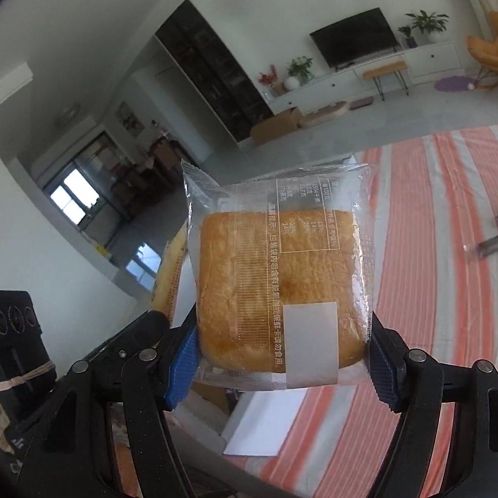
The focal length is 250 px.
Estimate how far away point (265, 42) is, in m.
2.32
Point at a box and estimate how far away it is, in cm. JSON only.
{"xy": [284, 123], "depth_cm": 267.0}
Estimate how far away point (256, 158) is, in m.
2.82
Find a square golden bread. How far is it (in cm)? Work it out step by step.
Pixel: (237, 328)
Edge pixels: (198, 294), (365, 289)
Apparent size = √((365 − 198)² + (294 − 289)²) = 167 px
Real size ≈ 6.6 cm
Distance from the camera = focal length × real size ÷ apparent size = 250 × 6.6 ÷ 167 = 9.9 cm
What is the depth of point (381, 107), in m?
2.02
